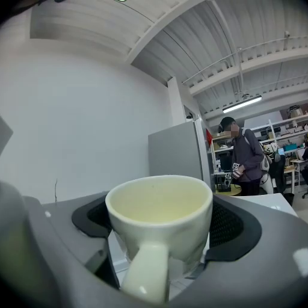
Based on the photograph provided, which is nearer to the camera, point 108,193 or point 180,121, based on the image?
point 108,193

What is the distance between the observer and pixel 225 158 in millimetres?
2160

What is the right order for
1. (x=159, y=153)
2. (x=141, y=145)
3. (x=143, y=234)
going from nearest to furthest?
(x=143, y=234), (x=159, y=153), (x=141, y=145)

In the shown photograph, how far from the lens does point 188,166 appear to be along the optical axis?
2.122ft

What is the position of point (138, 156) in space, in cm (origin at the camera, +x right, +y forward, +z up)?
(-16.1, 95.0, -2.2)

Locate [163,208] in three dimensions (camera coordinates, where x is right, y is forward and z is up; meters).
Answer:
(0.012, 0.114, -0.075)

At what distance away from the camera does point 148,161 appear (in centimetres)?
101.5

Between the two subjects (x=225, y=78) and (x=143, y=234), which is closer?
(x=143, y=234)

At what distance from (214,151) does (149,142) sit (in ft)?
8.684

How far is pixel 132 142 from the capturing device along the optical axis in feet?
3.070

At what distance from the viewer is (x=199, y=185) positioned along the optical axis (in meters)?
0.096

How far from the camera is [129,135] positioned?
3.048 feet

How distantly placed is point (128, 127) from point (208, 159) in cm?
80.6

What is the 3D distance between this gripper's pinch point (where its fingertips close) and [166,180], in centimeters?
2.3

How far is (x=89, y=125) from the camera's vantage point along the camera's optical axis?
688mm

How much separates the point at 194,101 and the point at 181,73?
29.88 inches

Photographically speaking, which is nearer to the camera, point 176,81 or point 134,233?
point 134,233

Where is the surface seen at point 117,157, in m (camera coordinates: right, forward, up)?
(-0.333, 0.811, -0.031)

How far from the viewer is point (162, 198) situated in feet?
0.377

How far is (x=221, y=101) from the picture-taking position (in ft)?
7.143

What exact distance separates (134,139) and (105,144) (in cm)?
29.2

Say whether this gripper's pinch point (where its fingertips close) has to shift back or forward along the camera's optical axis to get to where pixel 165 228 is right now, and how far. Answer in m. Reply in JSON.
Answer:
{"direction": "back", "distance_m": 0.057}

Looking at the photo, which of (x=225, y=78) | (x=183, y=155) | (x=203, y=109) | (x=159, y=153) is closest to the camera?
(x=183, y=155)

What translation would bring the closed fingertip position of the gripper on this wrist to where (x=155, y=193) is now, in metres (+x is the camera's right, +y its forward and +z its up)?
(-0.002, 0.007, -0.003)

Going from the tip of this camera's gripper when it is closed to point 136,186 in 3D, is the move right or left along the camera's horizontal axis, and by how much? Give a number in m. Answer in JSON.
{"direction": "left", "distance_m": 0.026}

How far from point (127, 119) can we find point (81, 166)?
24.73 inches

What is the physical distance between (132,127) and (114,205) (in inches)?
37.77
